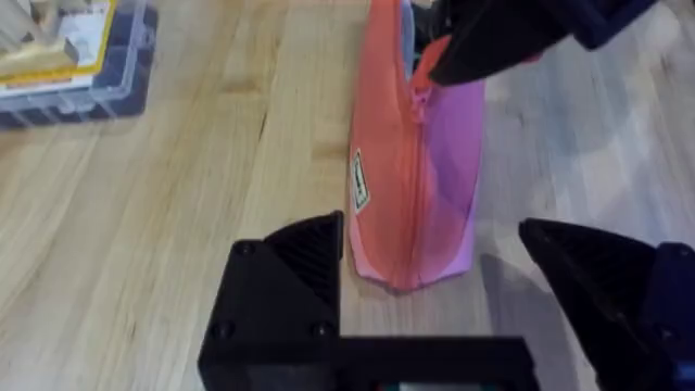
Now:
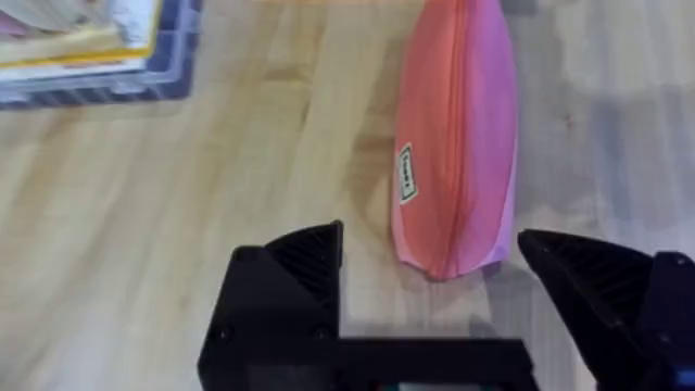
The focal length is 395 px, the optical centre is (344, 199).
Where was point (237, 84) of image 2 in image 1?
[192, 99]
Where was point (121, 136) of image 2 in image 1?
[68, 156]
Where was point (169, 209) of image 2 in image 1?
[120, 228]
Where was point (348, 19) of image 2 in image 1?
[303, 33]
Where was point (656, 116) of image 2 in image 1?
[604, 112]
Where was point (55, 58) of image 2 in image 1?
[1, 78]
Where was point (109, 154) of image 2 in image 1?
[55, 176]
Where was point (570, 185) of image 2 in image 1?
[529, 180]
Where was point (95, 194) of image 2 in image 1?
[38, 218]
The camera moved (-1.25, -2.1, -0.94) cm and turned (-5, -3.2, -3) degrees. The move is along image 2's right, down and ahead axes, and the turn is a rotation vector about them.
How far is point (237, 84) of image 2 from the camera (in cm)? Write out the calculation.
Match in image 1: (192, 99)
Lens distortion: small
Without the rotation = (192, 99) rotated by (5, 3.2, 3) degrees = (219, 56)
Disparity in y = 56 - 84 = -28 px
Pixels from centre = 56 - 199 = -143 px
Depth = (focal length · move down - pixels from centre · move ahead) / disparity = (395 · (-2.1) - (-143) · (-0.94)) / (-28) = (-829.5 - 134.42) / (-28) = -963.92 / (-28) = 34.4 cm
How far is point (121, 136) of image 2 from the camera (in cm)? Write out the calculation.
Match in image 1: (68, 156)
Lens distortion: small
Without the rotation = (68, 156) rotated by (5, 3.2, 3) degrees = (99, 109)
Disparity in y = 109 - 136 = -27 px
Pixels from centre = 109 - 199 = -90 px
Depth = (focal length · move down - pixels from centre · move ahead) / disparity = (395 · (-2.1) - (-90) · (-0.94)) / (-27) = (-829.5 - 84.6) / (-27) = -914.1 / (-27) = 33.9 cm
